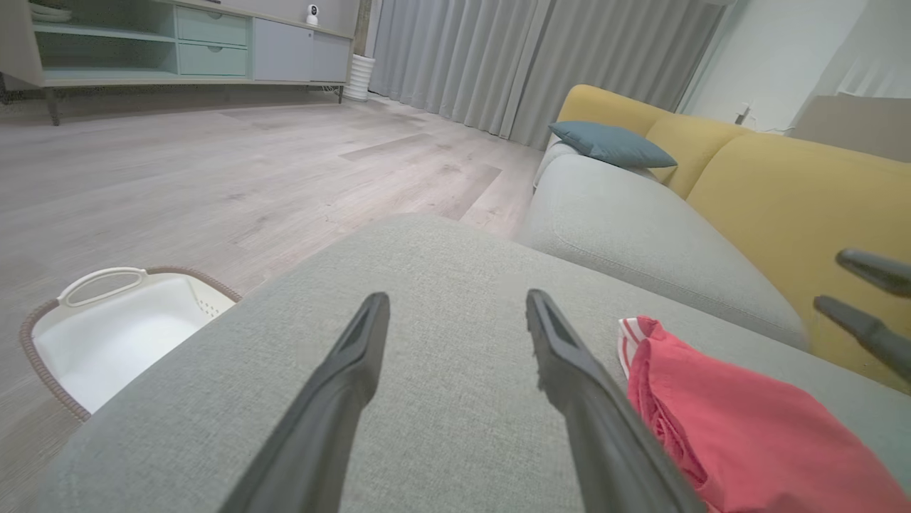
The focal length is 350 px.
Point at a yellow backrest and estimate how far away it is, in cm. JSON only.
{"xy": [801, 200], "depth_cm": 84.5}
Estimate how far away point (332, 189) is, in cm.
138.0
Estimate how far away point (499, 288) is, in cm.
37.1
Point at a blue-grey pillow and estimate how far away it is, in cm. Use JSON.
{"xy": [606, 143], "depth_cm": 159.4}
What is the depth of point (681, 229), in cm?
83.5
